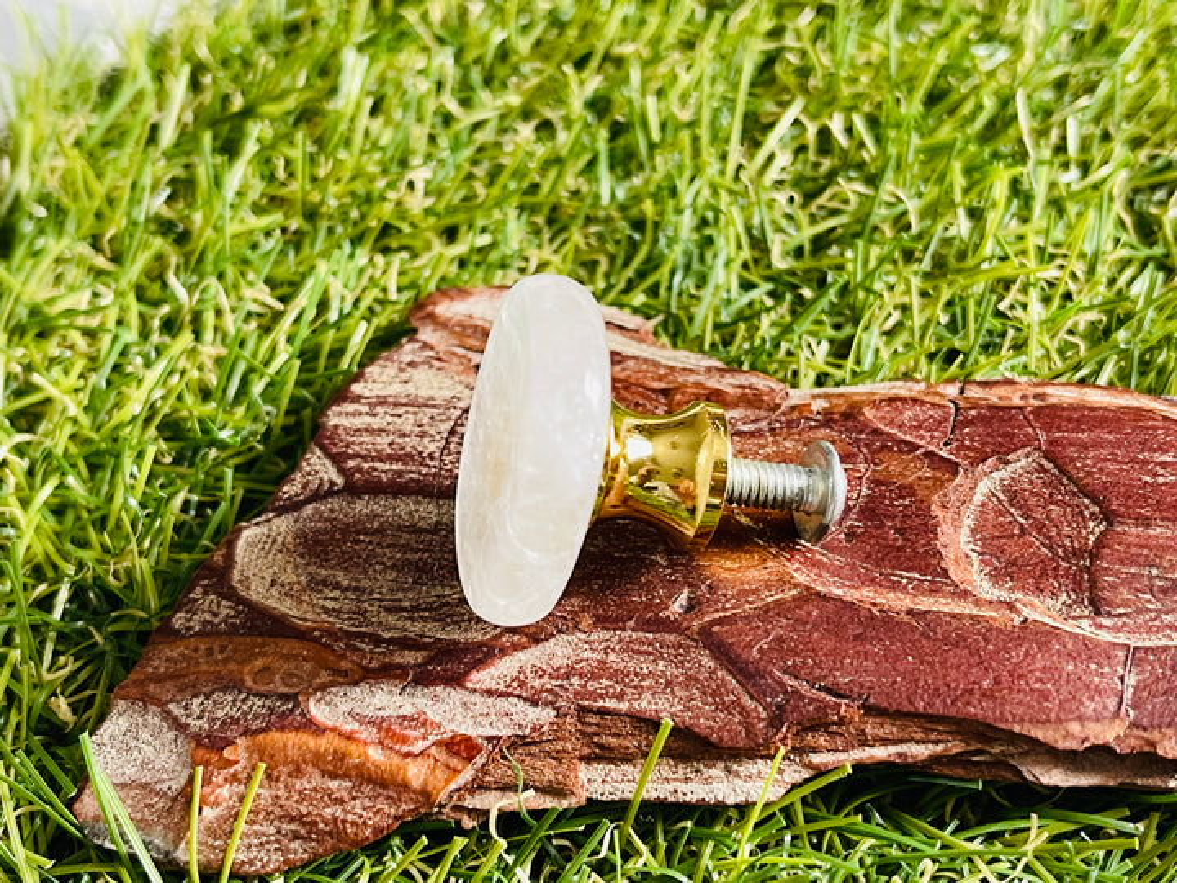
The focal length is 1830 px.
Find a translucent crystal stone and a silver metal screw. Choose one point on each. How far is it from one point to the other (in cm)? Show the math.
Translucent crystal stone: pixel (532, 448), depth ≈ 15.5 cm
Silver metal screw: pixel (793, 488), depth ≈ 17.1 cm
Offset in the image plane ≈ 2.4 cm
Depth offset = 17.1 − 15.5 = 1.6 cm
Distance = √(offset in the image plane² + depth offset²) = √(2.4² + 1.6²) = 2.9 cm
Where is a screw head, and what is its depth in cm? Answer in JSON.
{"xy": [826, 491], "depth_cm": 17.1}
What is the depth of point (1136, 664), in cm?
16.7
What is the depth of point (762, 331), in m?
0.214
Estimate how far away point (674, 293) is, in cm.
21.8
